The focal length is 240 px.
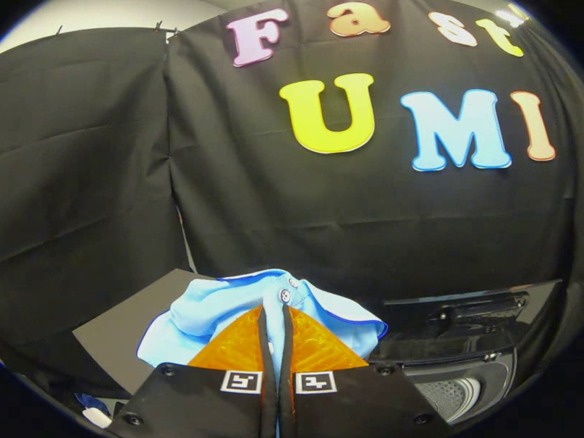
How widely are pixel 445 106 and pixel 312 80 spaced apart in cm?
46.7

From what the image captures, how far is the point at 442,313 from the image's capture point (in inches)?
10.77

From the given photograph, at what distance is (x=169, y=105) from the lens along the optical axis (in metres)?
0.763

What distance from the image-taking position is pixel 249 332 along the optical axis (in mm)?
101

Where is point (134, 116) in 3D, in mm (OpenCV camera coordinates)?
(-594, -447, 670)

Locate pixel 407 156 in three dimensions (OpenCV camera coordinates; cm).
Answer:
(37.5, -22.9, 67.5)

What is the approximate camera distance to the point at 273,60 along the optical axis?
0.687 metres

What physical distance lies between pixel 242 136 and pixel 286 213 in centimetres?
36.0

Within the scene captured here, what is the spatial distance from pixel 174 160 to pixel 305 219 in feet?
1.855

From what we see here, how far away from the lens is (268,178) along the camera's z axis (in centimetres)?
82.2

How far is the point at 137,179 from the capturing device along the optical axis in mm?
715

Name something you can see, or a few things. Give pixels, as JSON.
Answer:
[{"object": "washing machine", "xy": [463, 371]}, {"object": "light blue shirt", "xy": [217, 309]}]

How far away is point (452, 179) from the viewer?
0.630 metres

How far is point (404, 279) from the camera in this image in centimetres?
79.0

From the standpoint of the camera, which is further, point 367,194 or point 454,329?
point 367,194

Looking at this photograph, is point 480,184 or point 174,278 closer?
point 174,278

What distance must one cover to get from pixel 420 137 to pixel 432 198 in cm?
23.1

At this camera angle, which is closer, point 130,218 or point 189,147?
point 130,218
